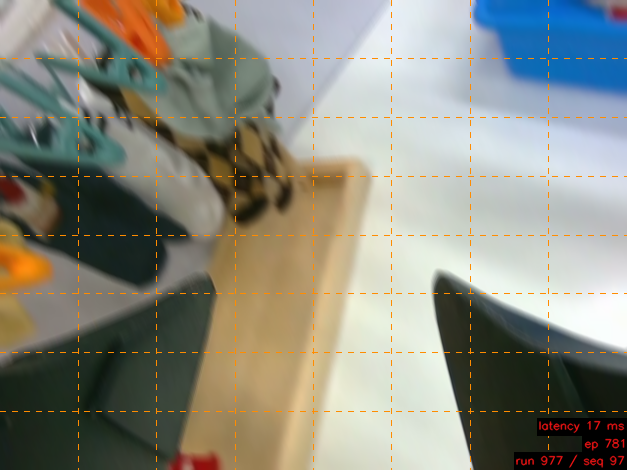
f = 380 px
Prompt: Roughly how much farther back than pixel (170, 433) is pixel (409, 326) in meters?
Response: 0.374 m

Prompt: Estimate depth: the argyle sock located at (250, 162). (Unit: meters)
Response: 0.504 m

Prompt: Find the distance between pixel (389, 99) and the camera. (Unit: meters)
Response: 0.661 m

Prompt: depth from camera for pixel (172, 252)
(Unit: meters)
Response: 0.663 m

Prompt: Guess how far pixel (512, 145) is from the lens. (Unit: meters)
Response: 0.526 m

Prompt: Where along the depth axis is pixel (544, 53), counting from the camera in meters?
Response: 0.471 m

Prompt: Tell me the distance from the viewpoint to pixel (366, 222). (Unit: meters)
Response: 0.579 m

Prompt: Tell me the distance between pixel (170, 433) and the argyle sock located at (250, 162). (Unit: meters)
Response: 0.426 m

